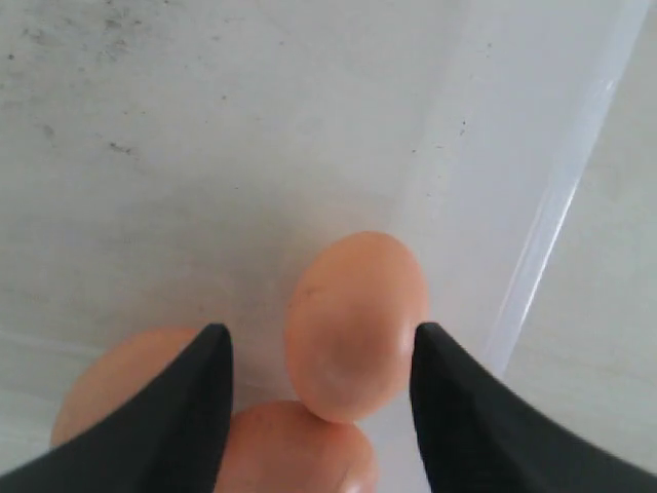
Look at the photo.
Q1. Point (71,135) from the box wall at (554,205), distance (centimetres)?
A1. 16.2

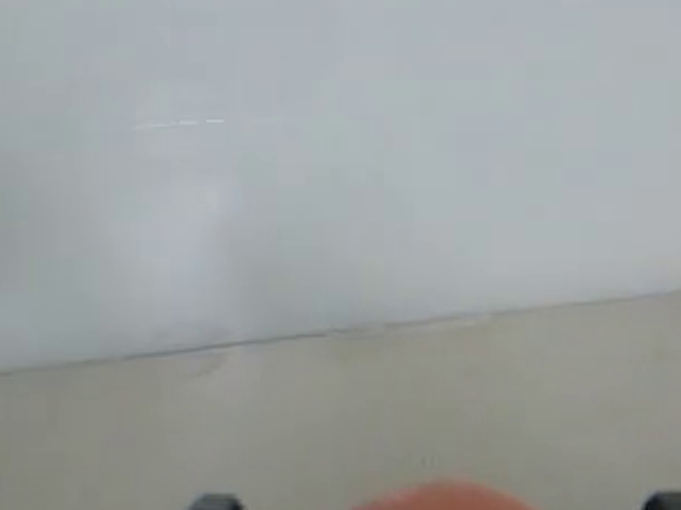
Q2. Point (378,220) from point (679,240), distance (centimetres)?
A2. 20.4

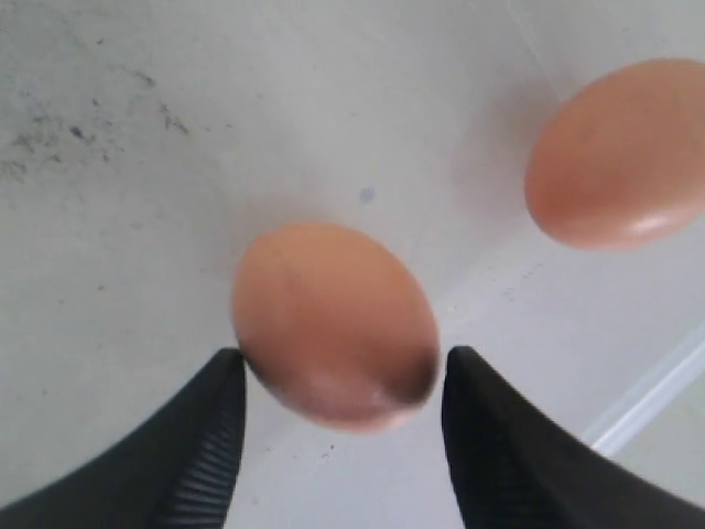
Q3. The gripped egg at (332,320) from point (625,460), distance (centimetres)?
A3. 14.3

